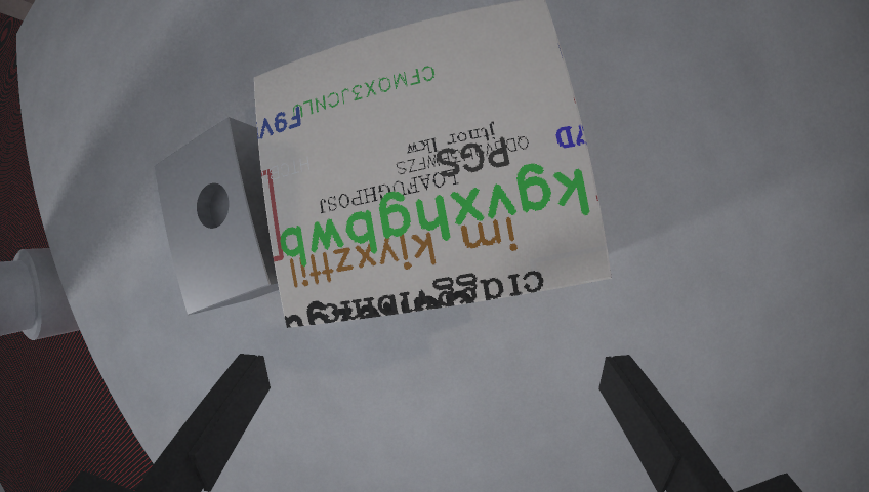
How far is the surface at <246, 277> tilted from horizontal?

Approximately 0 deg.

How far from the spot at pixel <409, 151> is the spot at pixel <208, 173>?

Approximately 92 millimetres.

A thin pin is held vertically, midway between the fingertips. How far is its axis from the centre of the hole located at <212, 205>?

Approximately 115 millimetres.

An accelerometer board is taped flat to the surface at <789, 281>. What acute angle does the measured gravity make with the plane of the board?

Approximately 90 deg.

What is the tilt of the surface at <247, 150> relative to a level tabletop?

Approximately 90 deg.

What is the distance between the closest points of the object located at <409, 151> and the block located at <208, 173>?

Approximately 8 millimetres.

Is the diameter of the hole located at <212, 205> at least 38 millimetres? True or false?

False.

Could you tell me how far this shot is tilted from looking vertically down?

Approximately 11 deg.

